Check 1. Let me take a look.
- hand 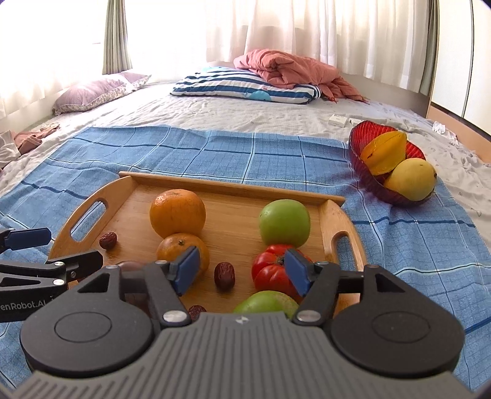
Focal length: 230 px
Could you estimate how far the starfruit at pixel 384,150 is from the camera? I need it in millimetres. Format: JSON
{"value_mm": 387}

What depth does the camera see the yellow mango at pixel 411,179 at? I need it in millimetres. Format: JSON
{"value_mm": 324}

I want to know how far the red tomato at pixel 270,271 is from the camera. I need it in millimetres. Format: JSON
{"value_mm": 199}

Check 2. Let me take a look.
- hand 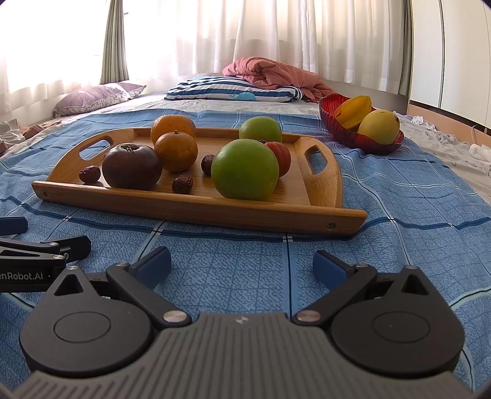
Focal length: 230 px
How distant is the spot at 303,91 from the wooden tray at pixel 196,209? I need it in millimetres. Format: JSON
{"value_mm": 1280}

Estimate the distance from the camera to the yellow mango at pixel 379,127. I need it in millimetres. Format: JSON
{"value_mm": 389}

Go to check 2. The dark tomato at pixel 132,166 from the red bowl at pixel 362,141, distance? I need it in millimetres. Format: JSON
{"value_mm": 415}

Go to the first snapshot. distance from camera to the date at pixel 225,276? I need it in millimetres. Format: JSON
{"value_mm": 219}

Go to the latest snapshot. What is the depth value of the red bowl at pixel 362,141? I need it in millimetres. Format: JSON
{"value_mm": 411}

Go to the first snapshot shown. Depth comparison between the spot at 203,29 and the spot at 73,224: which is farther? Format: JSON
{"value": "spot at 203,29"}

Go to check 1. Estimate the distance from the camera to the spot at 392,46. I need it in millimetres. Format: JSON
{"value_mm": 1099}

